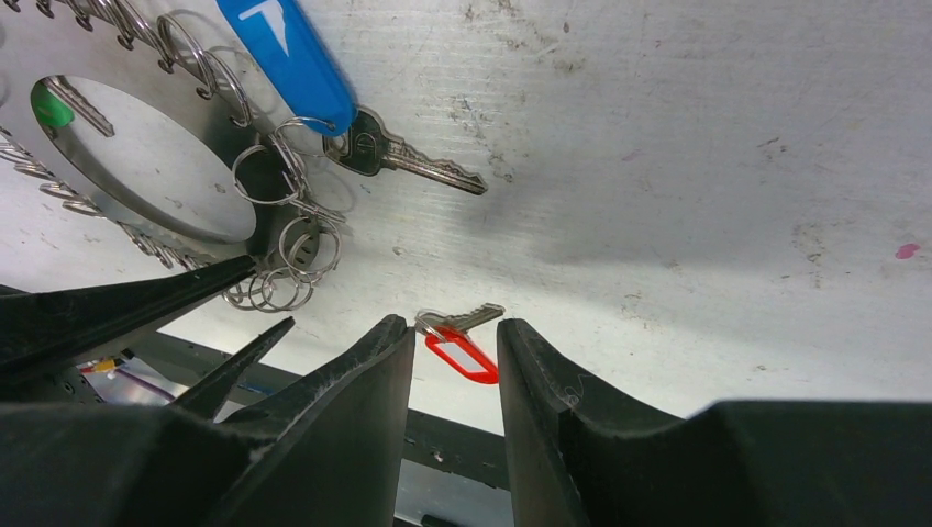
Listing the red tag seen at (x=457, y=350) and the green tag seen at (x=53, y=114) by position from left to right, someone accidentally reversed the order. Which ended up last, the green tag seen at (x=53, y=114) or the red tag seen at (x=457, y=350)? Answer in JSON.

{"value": "the green tag"}

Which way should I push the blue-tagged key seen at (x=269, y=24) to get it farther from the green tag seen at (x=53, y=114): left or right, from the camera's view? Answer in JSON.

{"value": "right"}

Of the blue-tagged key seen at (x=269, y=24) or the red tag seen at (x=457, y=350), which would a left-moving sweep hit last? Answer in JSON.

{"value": "the blue-tagged key"}

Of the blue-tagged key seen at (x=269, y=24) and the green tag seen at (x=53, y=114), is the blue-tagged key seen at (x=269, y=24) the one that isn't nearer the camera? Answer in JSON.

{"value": "no"}

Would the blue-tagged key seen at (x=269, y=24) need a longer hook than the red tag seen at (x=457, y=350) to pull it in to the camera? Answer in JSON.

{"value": "no"}

